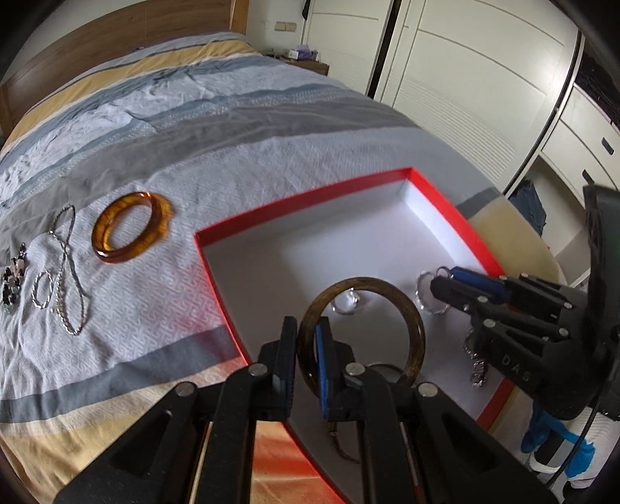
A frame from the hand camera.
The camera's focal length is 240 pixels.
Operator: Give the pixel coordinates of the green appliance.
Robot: I can't see the green appliance here.
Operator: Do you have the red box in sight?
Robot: Yes
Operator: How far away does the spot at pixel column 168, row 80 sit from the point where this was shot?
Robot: Approx. 48.4 centimeters
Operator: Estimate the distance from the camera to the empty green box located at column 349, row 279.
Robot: I can't tell, because I don't see any empty green box.
